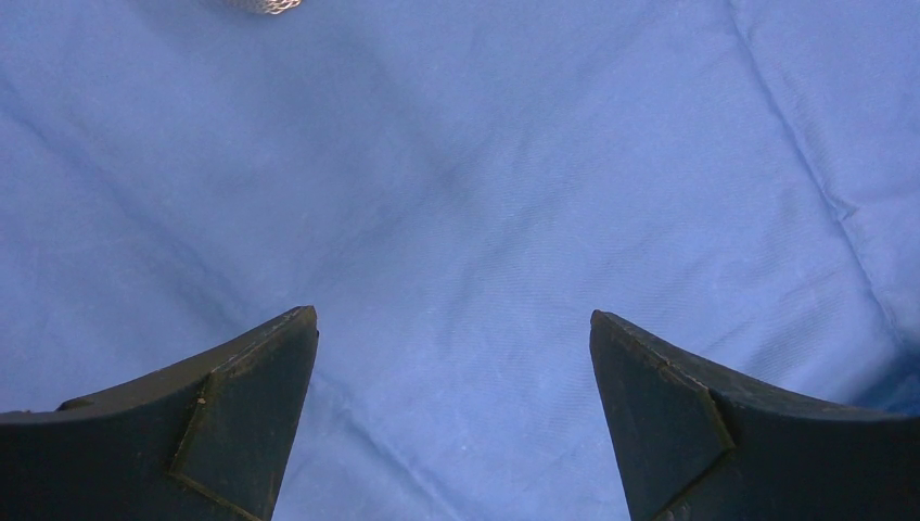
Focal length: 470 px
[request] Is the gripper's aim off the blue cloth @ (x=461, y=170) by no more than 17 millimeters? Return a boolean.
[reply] False
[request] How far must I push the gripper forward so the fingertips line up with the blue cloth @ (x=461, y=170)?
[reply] Roughly 4.6 inches
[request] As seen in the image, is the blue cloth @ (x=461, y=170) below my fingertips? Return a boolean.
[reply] False
